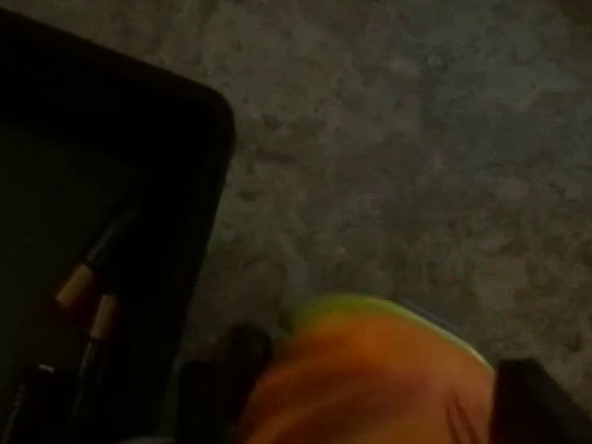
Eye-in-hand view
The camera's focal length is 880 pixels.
The range from the camera to the cream-patched orange toy car seen at 378,433 is 0.16 metres.
From the look of it, pixel 202,18 is 0.29 metres from the camera.
Measured point to point, pixel 552,204 and the cream-patched orange toy car seen at 378,433 are 0.18 metres apart.
